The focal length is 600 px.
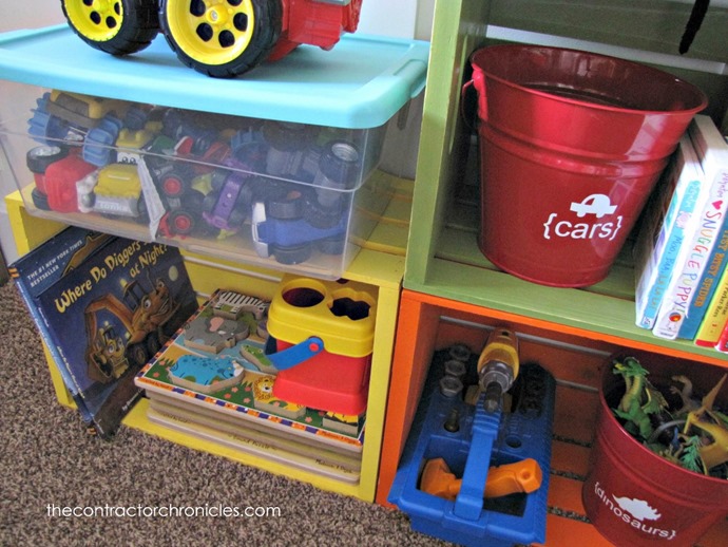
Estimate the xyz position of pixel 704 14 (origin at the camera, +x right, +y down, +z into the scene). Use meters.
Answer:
(0.43, -0.33, 0.75)

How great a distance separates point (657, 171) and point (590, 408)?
58cm

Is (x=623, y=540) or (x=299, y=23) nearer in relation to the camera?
(x=299, y=23)

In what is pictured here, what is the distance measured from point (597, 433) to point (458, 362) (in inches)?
10.1

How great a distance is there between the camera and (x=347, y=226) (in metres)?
0.75

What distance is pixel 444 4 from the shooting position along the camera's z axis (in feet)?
1.91

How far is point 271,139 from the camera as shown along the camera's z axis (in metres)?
0.73

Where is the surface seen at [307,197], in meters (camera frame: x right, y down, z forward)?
(-0.07, -0.09, 0.74)

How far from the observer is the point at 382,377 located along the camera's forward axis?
0.83 m

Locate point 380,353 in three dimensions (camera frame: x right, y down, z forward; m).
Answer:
(0.02, 0.11, 0.81)

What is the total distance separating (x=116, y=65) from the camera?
714mm

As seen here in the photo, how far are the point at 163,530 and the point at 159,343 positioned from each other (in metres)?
0.38

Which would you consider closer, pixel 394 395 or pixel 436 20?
pixel 436 20

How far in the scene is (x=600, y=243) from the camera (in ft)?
2.37

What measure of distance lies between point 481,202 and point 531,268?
108 millimetres

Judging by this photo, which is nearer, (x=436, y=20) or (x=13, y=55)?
(x=436, y=20)

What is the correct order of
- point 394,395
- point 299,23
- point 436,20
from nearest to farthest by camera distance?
point 436,20 → point 299,23 → point 394,395

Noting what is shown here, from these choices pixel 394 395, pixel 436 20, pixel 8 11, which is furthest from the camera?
pixel 8 11

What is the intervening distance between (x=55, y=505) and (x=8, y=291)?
66cm

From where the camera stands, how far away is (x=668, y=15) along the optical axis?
0.83 m

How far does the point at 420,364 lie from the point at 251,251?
31cm

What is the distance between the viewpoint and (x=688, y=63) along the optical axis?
88cm

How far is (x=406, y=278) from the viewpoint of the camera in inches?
29.5
